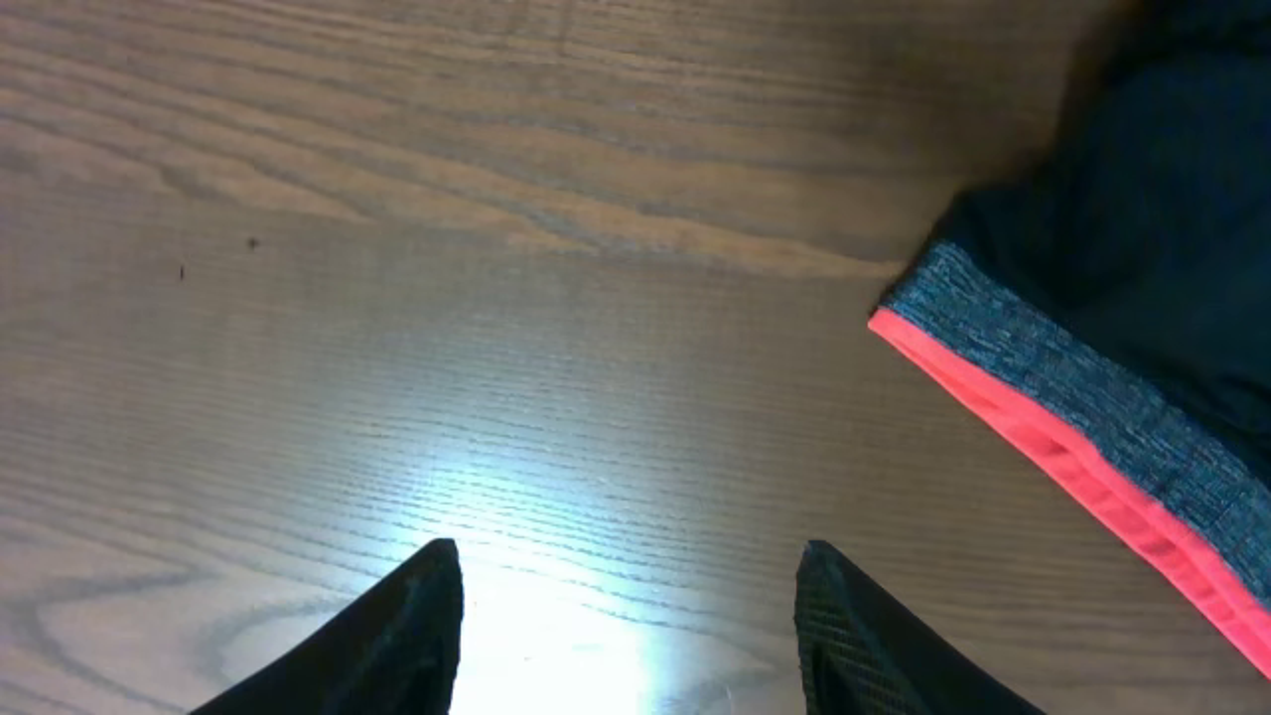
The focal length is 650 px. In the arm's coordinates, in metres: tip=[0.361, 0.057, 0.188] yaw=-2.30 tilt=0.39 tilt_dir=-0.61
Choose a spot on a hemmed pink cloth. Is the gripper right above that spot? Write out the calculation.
Hemmed pink cloth: at (1035, 429)
Spot straight below the gripper: (653, 412)
Error right in the image ≈ 0.164 m
Error up in the image ≈ -0.005 m
Image right, in the arm's axes = (cos(yaw), sin(yaw)) = (cos(-2.30), sin(-2.30)) = (-0.666, -0.746)
Image up, in the arm's axes = (-sin(yaw), cos(yaw)) = (0.746, -0.666)
Move = error right * image right + error up * image up = 0.164 * (-0.666, -0.746) + (-0.005) * (0.746, -0.666) = (-0.113, -0.119) m
Goal = tip + move = (0.361, 0.057) + (-0.113, -0.119) = (0.248, -0.062) m
Distance to move = sqrt((-0.113)^2 + (-0.119)^2) = 0.164 m
Lined up (within 0.02 m)? 0.164 >= 0.02, so no
